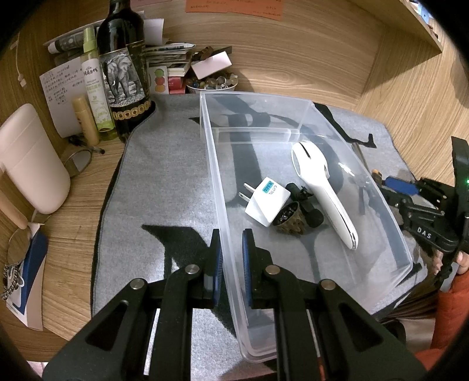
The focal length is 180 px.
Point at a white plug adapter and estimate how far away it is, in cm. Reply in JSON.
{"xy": [268, 202], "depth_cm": 15.6}
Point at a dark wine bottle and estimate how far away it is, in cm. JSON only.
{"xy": [126, 79], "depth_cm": 17.5}
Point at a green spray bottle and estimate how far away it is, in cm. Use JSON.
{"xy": [95, 88], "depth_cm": 18.5}
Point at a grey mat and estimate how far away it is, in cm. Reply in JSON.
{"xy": [164, 176], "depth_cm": 21.1}
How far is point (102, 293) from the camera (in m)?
0.121
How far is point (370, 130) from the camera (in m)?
0.356
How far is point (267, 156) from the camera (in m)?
0.250
